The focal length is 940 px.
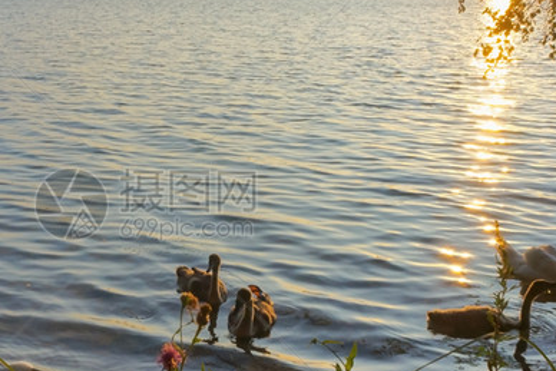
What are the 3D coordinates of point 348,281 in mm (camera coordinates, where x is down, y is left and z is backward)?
(1108, -802, -11066)

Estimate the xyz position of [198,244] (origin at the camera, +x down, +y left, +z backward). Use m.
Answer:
(0.79, 1.06, -12.57)

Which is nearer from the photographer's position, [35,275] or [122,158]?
[35,275]

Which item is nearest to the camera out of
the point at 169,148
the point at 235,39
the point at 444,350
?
the point at 444,350

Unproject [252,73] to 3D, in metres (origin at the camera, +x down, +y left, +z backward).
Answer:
(-4.10, 0.94, -34.90)

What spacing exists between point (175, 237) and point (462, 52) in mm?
38170

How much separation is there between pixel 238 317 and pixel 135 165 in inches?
340

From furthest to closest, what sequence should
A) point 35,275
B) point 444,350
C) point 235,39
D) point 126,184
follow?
point 235,39
point 126,184
point 35,275
point 444,350

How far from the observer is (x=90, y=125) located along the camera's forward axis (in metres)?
21.8

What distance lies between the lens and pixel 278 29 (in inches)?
2649

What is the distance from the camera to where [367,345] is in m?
9.17

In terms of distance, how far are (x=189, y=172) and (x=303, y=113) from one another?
26.6 feet

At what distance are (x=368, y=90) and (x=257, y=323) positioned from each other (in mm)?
21610

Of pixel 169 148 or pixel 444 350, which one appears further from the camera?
pixel 169 148

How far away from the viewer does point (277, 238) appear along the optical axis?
508 inches

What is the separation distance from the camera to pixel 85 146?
62.7 ft

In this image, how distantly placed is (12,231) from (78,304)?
3.18 metres

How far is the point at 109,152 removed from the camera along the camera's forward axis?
61.1 ft

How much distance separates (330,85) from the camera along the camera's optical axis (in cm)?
3163

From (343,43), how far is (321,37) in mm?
5243

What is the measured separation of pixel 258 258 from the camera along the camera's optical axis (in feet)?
39.5

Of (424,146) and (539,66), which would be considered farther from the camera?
(539,66)

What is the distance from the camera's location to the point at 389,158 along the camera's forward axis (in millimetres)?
18709
